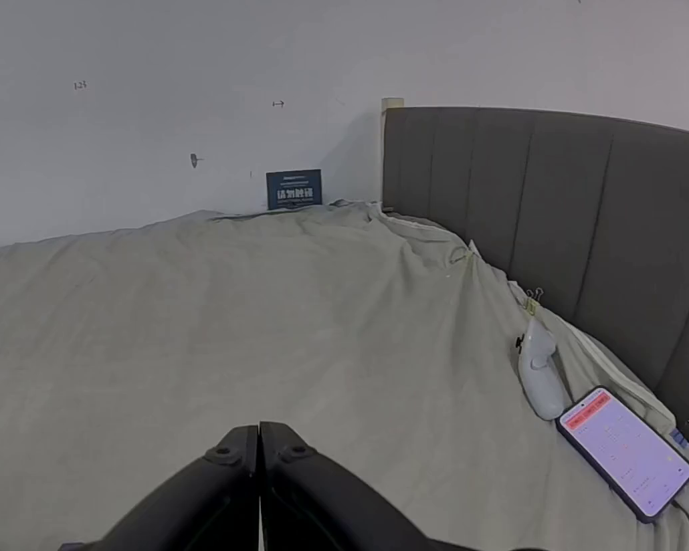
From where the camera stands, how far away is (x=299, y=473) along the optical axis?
7.6 cm

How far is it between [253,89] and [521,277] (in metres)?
0.904

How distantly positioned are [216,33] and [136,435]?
1087mm

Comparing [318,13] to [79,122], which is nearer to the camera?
[79,122]

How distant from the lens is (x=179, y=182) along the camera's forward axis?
42.03 inches

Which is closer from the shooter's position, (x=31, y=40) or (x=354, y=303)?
(x=354, y=303)

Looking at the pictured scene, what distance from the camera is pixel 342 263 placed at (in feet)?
2.313

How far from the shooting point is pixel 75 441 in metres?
0.300

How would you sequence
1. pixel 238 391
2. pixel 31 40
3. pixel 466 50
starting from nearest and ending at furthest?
pixel 238 391 < pixel 31 40 < pixel 466 50

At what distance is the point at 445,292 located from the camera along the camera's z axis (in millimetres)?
597

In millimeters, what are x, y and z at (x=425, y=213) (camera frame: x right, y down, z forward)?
(197, -145, 897)

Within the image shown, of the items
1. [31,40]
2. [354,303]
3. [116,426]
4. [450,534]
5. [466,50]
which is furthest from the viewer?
[466,50]

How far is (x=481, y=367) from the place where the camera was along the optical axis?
0.445 metres

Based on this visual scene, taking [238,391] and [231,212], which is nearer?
[238,391]

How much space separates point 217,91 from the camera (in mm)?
1000

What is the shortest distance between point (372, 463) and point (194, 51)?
1.128 meters

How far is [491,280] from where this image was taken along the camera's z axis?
592 mm

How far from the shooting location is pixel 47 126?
0.854 meters

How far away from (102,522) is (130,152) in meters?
1.054

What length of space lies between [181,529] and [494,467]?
0.340 m

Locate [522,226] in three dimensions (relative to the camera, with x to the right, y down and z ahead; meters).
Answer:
(0.291, -0.076, 0.581)

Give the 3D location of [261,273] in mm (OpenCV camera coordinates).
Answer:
(-147, -4, 670)

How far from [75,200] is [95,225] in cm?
10.4
